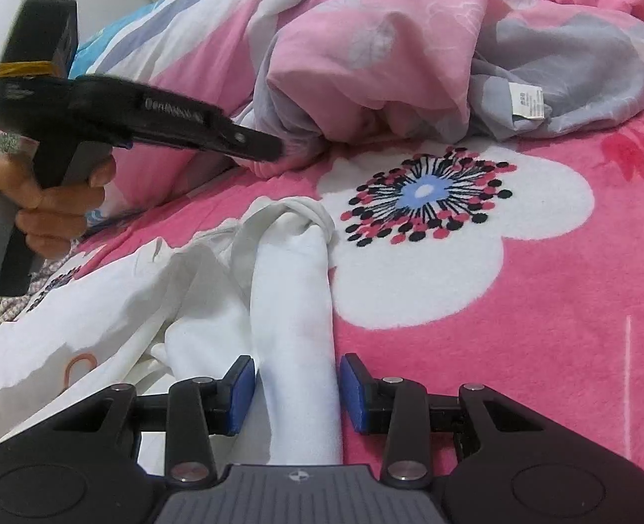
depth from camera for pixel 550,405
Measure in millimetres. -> Approximately 101mm
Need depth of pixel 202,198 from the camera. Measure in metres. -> Approximately 0.491m
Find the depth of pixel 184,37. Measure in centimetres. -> Approximately 37.3cm
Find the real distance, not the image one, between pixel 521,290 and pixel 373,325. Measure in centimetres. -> Approximately 7.2cm
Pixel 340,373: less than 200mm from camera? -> Yes
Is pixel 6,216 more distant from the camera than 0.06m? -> Yes
